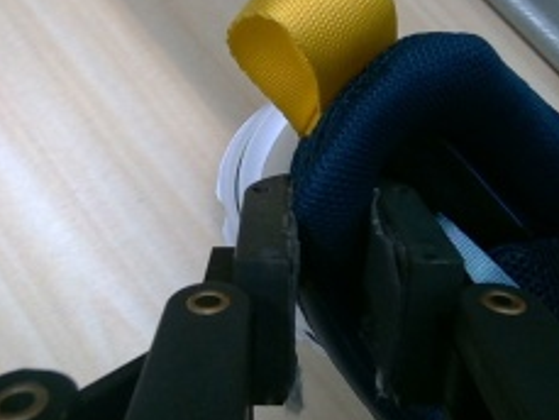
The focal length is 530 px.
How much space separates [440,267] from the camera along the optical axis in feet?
0.241

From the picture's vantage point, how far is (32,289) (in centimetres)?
18.0

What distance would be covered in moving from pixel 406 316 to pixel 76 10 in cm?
17.8

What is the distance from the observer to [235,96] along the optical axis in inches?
7.51

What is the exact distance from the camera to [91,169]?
0.186 m

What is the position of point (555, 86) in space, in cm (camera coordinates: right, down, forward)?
(10.1, -4.5, 19.2)

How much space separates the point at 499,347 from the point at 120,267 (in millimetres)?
143

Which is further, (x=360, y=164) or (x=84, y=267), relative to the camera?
(x=84, y=267)

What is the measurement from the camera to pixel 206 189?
0.609ft

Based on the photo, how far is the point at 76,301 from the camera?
179 mm

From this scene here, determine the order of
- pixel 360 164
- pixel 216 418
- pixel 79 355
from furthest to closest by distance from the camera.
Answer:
pixel 79 355
pixel 360 164
pixel 216 418

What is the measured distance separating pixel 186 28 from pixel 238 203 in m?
0.070

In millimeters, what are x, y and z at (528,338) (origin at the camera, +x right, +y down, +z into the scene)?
(30, 15, 64)

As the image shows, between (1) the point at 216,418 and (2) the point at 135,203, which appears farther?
(2) the point at 135,203

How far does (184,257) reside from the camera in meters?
0.182

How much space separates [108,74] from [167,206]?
0.054m

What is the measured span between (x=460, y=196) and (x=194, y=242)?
98 millimetres

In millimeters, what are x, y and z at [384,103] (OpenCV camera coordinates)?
(19, -19, 93)

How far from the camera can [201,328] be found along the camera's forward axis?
6.7cm

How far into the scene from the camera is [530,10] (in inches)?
7.54

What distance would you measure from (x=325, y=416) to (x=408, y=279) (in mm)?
115

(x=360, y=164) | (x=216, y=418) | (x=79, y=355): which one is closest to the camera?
(x=216, y=418)
